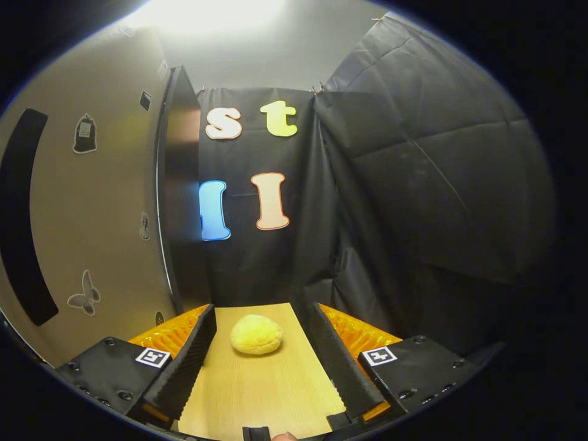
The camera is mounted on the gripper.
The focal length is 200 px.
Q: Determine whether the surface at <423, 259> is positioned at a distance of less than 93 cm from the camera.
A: Yes.
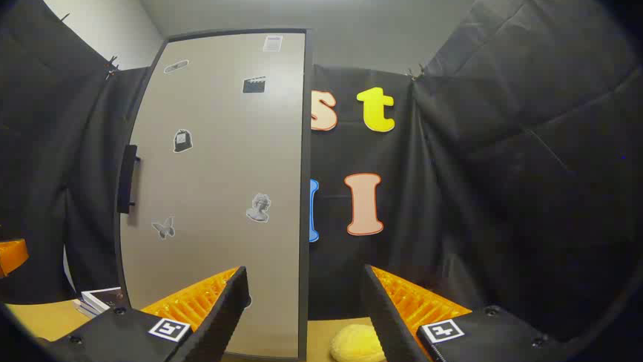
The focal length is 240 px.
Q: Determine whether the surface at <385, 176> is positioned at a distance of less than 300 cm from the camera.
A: Yes.
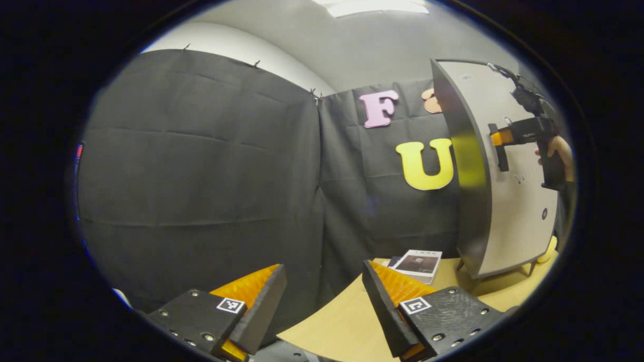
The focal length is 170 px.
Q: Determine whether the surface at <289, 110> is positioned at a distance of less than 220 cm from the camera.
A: Yes.
